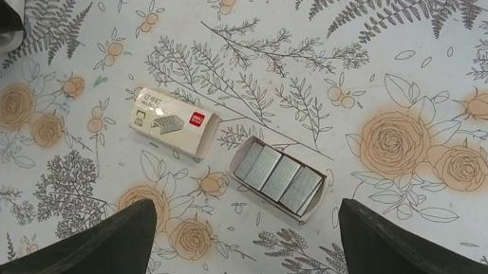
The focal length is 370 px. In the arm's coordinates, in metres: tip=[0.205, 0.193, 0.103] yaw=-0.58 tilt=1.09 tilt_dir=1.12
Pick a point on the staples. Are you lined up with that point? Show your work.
Staples: at (279, 178)
Spot straight below the gripper: (283, 218)
Offset right in the picture ≈ 0.000 m
Offset up in the picture ≈ 0.023 m
Picture right, in the arm's axes = (cos(yaw), sin(yaw)) = (cos(-0.58), sin(-0.58)) = (0.836, -0.548)
Picture up, in the arm's axes = (-sin(yaw), cos(yaw)) = (0.548, 0.836)
Move = offset right · picture right + offset up · picture up = 0.000 · (0.836, -0.548) + 0.023 · (0.548, 0.836) = (0.013, 0.019) m
Goal = tip + move = (0.205, 0.193) + (0.013, 0.019) = (0.218, 0.212) m
Length of the move = √(0.013² + 0.019²) = 0.023 m
Lined up (within 0.02 m)? 0.023 ≥ 0.02, so no
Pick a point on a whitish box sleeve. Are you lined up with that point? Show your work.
Whitish box sleeve: at (174, 121)
Spot straight below the gripper: (283, 218)
Offset right in the picture ≈ -0.066 m
Offset up in the picture ≈ 0.061 m
Picture right, in the arm's axes = (cos(yaw), sin(yaw)) = (cos(-0.58), sin(-0.58)) = (0.836, -0.548)
Picture up, in the arm's axes = (-sin(yaw), cos(yaw)) = (0.548, 0.836)
Move = offset right · picture right + offset up · picture up = -0.066 · (0.836, -0.548) + 0.061 · (0.548, 0.836) = (-0.022, 0.087) m
Goal = tip + move = (0.205, 0.193) + (-0.022, 0.087) = (0.183, 0.280) m
Length of the move = √((-0.022)² + 0.087²) = 0.090 m
Lined up (within 0.02 m)? 0.090 ≥ 0.02, so no
